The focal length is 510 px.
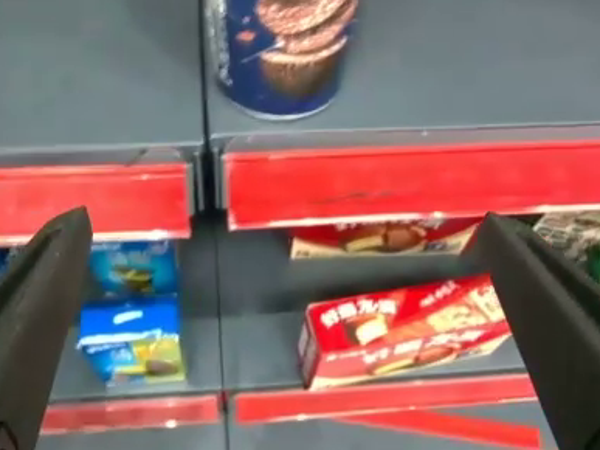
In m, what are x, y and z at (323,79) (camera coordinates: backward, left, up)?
(-0.247, -0.010, 0.069)

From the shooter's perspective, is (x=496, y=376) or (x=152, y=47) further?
(x=496, y=376)

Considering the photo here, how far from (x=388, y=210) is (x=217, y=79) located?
110mm

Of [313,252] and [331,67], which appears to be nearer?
[331,67]

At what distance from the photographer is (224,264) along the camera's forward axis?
0.623 meters

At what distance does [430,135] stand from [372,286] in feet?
1.254

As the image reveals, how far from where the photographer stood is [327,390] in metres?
0.555

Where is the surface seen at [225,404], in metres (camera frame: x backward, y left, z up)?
(-0.554, 0.083, -0.199)

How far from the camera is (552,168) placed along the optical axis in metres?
0.277

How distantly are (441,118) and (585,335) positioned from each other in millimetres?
197

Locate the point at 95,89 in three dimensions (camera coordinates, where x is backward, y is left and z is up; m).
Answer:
(-0.253, 0.105, 0.070)

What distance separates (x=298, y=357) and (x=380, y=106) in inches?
14.49

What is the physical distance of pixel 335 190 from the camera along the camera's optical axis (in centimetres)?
26.1

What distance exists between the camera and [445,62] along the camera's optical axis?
11.41 inches

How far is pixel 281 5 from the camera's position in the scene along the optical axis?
21.1cm

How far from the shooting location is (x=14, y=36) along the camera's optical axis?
26.9cm

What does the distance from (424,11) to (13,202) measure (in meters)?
0.254

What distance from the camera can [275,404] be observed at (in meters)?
0.552

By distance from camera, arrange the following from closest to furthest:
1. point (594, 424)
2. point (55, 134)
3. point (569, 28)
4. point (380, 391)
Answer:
1. point (594, 424)
2. point (55, 134)
3. point (569, 28)
4. point (380, 391)

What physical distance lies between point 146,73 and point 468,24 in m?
0.189

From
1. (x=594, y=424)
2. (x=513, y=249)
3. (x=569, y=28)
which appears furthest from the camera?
(x=569, y=28)

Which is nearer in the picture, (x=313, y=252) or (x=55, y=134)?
(x=55, y=134)

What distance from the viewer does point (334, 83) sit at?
0.835ft
